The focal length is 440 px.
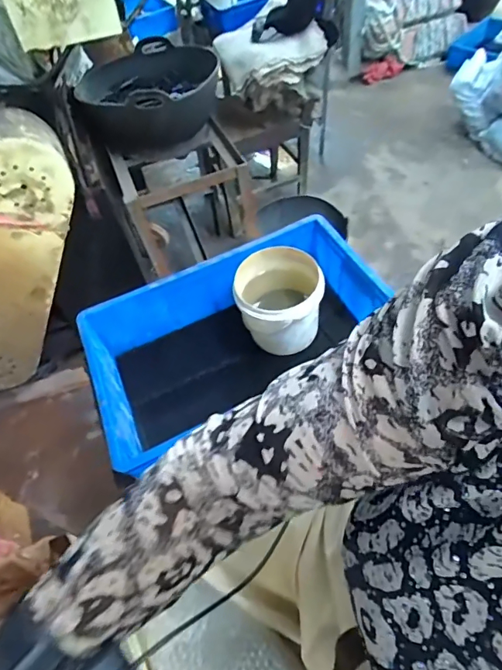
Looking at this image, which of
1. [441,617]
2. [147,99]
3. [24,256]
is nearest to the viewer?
[441,617]

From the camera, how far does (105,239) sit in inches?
53.01

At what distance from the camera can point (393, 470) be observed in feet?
0.728

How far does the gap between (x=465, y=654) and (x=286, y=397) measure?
0.154 m

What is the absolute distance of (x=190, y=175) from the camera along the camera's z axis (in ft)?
8.406

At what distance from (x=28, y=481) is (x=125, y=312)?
941 mm

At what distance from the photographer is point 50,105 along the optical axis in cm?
112.3

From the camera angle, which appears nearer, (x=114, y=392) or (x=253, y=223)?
(x=114, y=392)

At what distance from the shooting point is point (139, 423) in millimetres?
829

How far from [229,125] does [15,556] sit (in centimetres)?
218.8

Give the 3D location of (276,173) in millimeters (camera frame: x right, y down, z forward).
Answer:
(152, -948, 2592)

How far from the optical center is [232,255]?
0.852 m

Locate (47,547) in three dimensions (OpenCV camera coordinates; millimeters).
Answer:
(-223, 232, 484)

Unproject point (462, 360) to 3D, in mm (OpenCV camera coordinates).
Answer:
(87, 11, 181)

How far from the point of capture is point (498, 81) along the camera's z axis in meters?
2.296

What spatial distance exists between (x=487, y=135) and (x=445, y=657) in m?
2.785

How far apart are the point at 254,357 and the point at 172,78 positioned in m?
1.142

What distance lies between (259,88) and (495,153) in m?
1.462

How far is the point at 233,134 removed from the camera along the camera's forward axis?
2.099 m

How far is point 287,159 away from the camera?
252.5cm

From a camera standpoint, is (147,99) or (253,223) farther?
(253,223)

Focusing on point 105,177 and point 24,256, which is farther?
point 105,177

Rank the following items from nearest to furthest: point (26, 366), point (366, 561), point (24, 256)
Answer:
point (366, 561)
point (24, 256)
point (26, 366)
